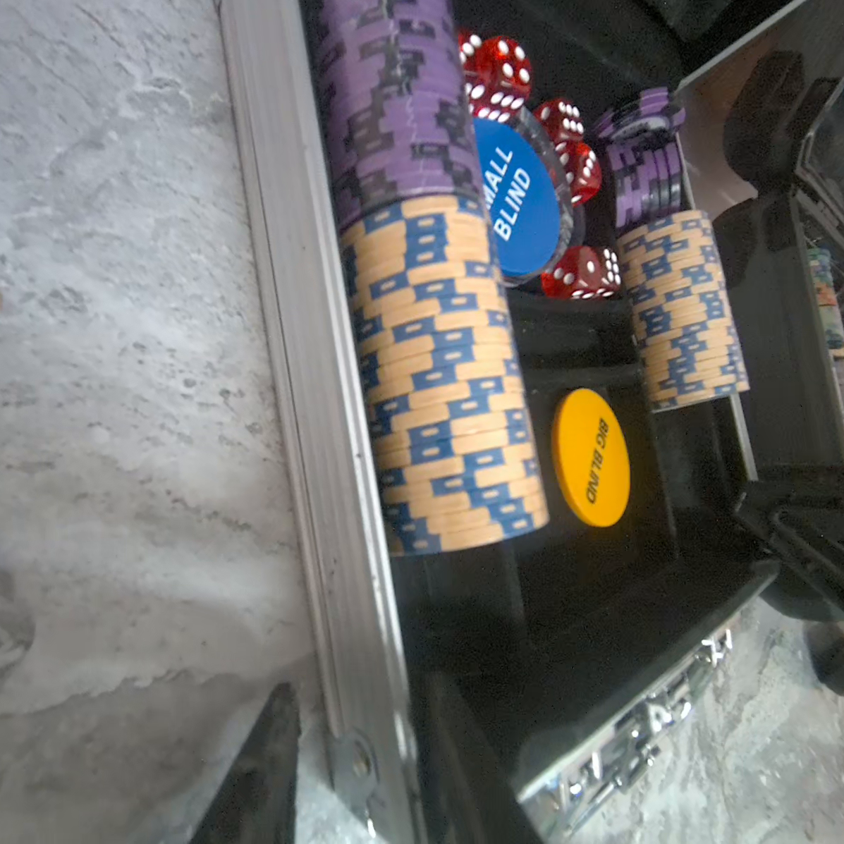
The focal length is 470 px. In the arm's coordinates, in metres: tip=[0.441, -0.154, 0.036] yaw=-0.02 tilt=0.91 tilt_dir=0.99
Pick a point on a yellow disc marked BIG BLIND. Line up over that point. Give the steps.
Yellow disc marked BIG BLIND: at (592, 466)
Spot straight below the gripper: (363, 697)
Offset right in the picture ≈ 0.099 m
Offset up in the picture ≈ 0.055 m
Picture right, in the arm's axes = (cos(yaw), sin(yaw)) = (cos(-0.02), sin(-0.02)) = (1.000, -0.020)
Picture up, in the arm's axes = (-sin(yaw), cos(yaw)) = (0.020, 1.000)
Move = offset right × picture right + offset up × picture up = 0.099 × (1.000, -0.020) + 0.055 × (0.020, 1.000) = (0.100, 0.053) m
New position = tip + move = (0.441, -0.154) + (0.100, 0.053) = (0.541, -0.101) m
Distance to move = √(0.100² + 0.053²) = 0.113 m
Lined up already (within 0.02 m)? 0.113 ≥ 0.02, so no
